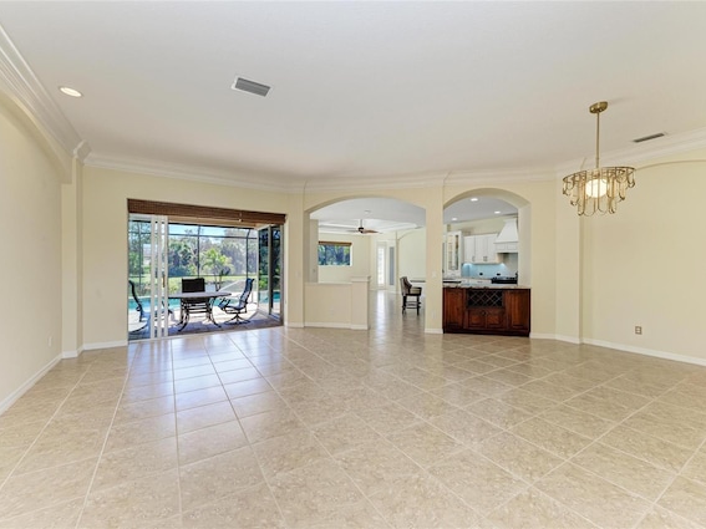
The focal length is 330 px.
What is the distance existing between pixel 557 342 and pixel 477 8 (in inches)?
205

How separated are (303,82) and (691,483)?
4.07m

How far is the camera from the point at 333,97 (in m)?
3.26

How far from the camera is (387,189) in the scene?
644 cm

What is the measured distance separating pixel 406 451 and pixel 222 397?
1934 millimetres

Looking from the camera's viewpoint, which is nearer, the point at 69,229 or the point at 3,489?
the point at 3,489

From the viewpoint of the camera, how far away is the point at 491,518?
172cm

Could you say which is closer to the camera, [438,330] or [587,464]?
[587,464]

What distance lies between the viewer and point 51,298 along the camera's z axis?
4121 millimetres

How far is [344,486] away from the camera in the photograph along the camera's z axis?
1977mm

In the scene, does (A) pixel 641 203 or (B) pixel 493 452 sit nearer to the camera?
(B) pixel 493 452

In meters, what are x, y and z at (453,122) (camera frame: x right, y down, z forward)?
(1.19, -1.68, 3.84)

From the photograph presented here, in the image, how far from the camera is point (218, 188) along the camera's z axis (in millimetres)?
6012

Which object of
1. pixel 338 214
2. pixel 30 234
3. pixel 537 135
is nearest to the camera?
pixel 30 234

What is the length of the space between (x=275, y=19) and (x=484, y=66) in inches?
67.3

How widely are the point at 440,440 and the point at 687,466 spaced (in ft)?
5.26

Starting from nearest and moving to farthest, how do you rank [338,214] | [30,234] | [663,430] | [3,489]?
[3,489] → [663,430] → [30,234] → [338,214]

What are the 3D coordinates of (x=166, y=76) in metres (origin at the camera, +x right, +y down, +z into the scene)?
(-1.66, -1.67, 2.90)

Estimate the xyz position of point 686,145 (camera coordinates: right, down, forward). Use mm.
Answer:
(4378, -1568, 4265)

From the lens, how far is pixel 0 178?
2908mm

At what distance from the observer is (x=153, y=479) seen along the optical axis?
2.03 meters

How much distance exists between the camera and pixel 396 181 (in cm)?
632

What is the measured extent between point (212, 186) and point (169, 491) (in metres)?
5.11
